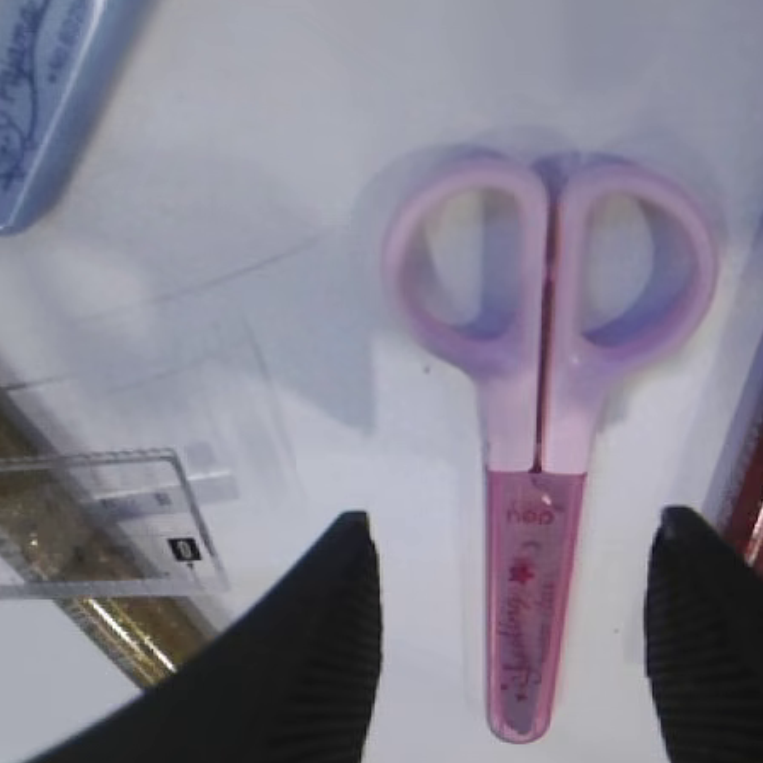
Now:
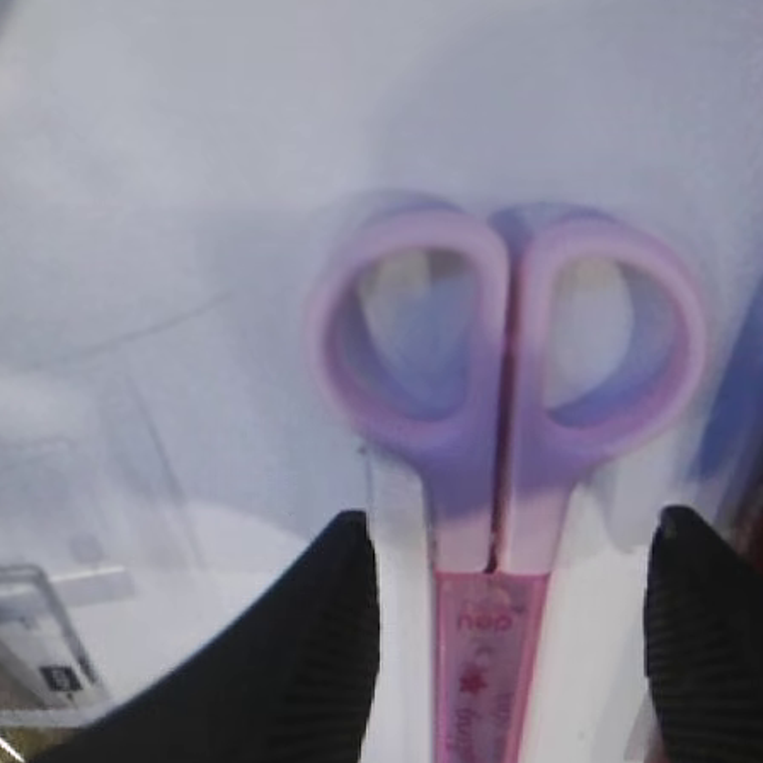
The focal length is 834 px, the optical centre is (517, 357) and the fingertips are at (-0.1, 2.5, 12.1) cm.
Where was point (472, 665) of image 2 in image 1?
[520, 556]
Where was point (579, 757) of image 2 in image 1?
[614, 651]
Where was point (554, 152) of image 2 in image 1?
[586, 106]
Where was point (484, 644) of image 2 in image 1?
[530, 537]
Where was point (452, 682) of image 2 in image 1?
[503, 570]
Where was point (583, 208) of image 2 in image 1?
[611, 154]
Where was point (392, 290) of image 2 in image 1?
[453, 225]
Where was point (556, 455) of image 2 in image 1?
[590, 371]
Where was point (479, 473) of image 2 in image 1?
[525, 386]
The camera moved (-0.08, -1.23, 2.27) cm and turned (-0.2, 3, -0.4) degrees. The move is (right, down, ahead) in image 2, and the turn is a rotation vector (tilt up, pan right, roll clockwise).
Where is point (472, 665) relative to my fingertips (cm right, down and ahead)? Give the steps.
Same point in image 1: (520, 556)
Lens distortion: small
Corrected for the turn = (520, 556) rotated by (0.2, -3, 0.4) degrees = (475, 553)
Disparity in y = 553 - 665 = -112 px
Pixels from centre = 553 - 357 = 196 px
Depth = (focal length · move down - pixels from centre · move ahead) / disparity = (834 · (-1.23) - 196 · 2.27) / (-112) = (-1025.82 - 444.92) / (-112) = -1470.74 / (-112) = 13.1 cm
Right of the camera = (x - centre x) · depth / focal length = (472 - 517) · 13.1 / 834 = -0.7 cm
Down from the camera = (y - centre y) · depth / focal length = (665 - 357) · 13.1 / 834 = 4.8 cm
From the fingertips = (right, down, depth) - fingertips = (-0.7, 4.8, 13.1) - (-0.1, 2.5, 12.1) = (-0.6, 2.3, 1.0) cm
Between the fingers? no
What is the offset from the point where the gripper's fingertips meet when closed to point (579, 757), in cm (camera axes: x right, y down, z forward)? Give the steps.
Same point in image 1: (614, 651)
Lens distortion: small
Corrected for the turn = (614, 651) rotated by (0.2, -3, 0.4) degrees = (568, 647)
Disparity in y = 647 - 757 = -110 px
Pixels from centre = 647 - 357 = 290 px
Depth = (focal length · move down - pixels from centre · move ahead) / disparity = (834 · (-1.23) - 290 · 2.27) / (-110) = (-1025.82 - 658.3) / (-110) = -1684.12 / (-110) = 15.3 cm
Right of the camera = (x - centre x) · depth / focal length = (579 - 517) · 15.3 / 834 = 1.1 cm
Down from the camera = (y - centre y) · depth / focal length = (757 - 357) · 15.3 / 834 = 7.3 cm
From the fingertips = (right, down, depth) - fingertips = (1.1, 7.3, 15.3) - (-0.1, 2.5, 12.1) = (1.2, 4.8, 3.2) cm
Between the fingers? no
